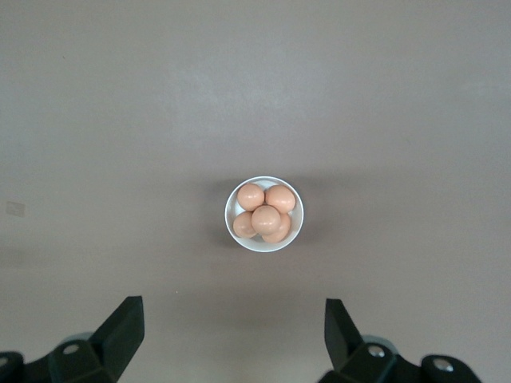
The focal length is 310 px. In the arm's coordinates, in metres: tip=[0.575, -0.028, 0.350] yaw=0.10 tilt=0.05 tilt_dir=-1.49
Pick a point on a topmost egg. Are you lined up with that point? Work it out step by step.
Topmost egg: pixel (251, 195)
Spot straight below the gripper: (248, 200)
Gap right in the picture ≈ 0.004 m
Gap up in the picture ≈ 0.008 m
Picture right, in the arm's axes = (cos(yaw), sin(yaw)) = (cos(0.10), sin(0.10)) = (0.995, 0.100)
Picture up, in the arm's axes = (-sin(yaw), cos(yaw)) = (-0.100, 0.995)
Move = gap right · picture right + gap up · picture up = 0.004 · (0.995, 0.100) + 0.008 · (-0.100, 0.995) = (0.003, 0.008) m
New position = tip + move = (0.575, -0.028) + (0.003, 0.008) = (0.578, -0.020) m
Distance to move = √(0.003² + 0.008²) = 0.009 m
Lined up (within 0.02 m)? 0.009 < 0.02, so yes
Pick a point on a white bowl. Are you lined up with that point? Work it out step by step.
White bowl: pixel (254, 243)
Spot straight below the gripper: (248, 200)
Gap right in the picture ≈ 0.008 m
Gap up in the picture ≈ -0.074 m
Picture right, in the arm's axes = (cos(yaw), sin(yaw)) = (cos(0.10), sin(0.10)) = (0.995, 0.100)
Picture up, in the arm's axes = (-sin(yaw), cos(yaw)) = (-0.100, 0.995)
Move = gap right · picture right + gap up · picture up = 0.008 · (0.995, 0.100) + (-0.074) · (-0.100, 0.995) = (0.015, -0.073) m
New position = tip + move = (0.575, -0.028) + (0.015, -0.073) = (0.590, -0.101) m
Distance to move = √(0.015² + (-0.073)²) = 0.075 m
Lined up (within 0.02 m)? 0.075 ≥ 0.02, so no
